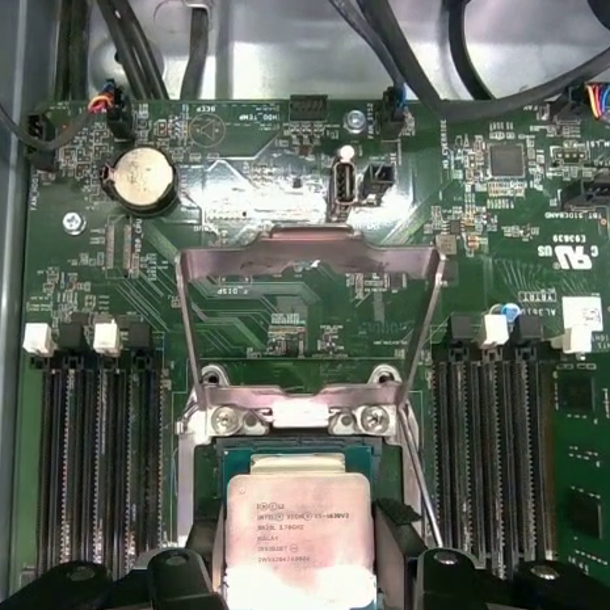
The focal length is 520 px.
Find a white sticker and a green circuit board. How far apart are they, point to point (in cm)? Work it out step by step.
White sticker: at (581, 311), depth ≈ 17.1 cm
Green circuit board: at (483, 189), depth ≈ 17.6 cm
Difference in the image plane ≈ 5.2 cm
Depth difference = 17.6 − 17.1 = 0.5 cm
Straight-line distance = √(difference in the image plane² + depth difference²) = √(5.2² + 0.5²) = 5.2 cm
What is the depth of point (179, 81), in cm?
19.7
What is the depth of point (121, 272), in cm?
17.2
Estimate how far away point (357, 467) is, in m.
0.16
